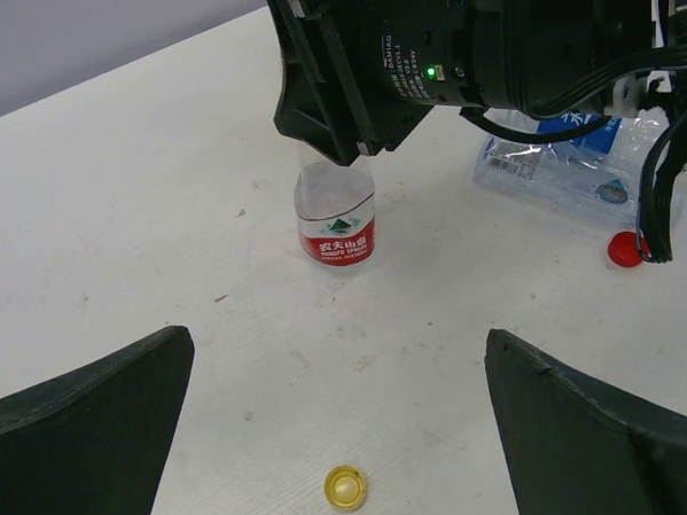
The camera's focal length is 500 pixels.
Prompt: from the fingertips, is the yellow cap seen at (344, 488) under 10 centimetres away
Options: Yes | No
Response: No

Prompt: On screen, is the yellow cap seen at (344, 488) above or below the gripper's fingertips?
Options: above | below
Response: below

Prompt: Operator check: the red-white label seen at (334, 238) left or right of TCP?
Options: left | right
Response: left

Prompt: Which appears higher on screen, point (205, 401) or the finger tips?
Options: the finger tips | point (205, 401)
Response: the finger tips

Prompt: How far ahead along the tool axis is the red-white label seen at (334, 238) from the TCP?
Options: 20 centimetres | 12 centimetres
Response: 20 centimetres

